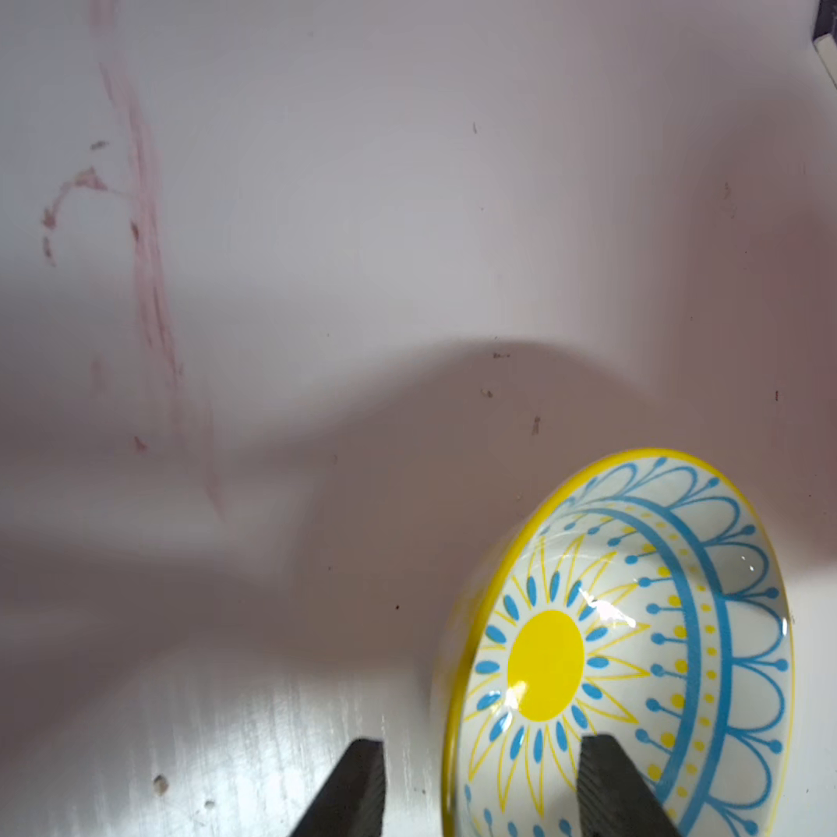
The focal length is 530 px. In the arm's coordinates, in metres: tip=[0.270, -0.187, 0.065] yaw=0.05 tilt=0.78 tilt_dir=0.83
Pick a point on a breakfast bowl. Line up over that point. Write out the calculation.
Breakfast bowl: pixel (620, 628)
Where the gripper would land: (364, 675)
Error right in the image ~ 0.080 m
Error up in the image ~ 0.004 m
Image right, in the arm's axes = (cos(yaw), sin(yaw)) = (cos(0.05), sin(0.05)) = (0.999, 0.050)
Image up, in the arm's axes = (-sin(yaw), cos(yaw)) = (-0.050, 0.999)
Move = error right * image right + error up * image up = 0.080 * (0.999, 0.050) + 0.004 * (-0.050, 0.999) = (0.080, 0.008) m
Goal = tip + move = (0.270, -0.187) + (0.080, 0.008) = (0.350, -0.179) m
Distance to move = sqrt(0.080**2 + 0.008**2) = 0.080 m
Already lined up (within 0.02 m)? 0.080 >= 0.02, so no
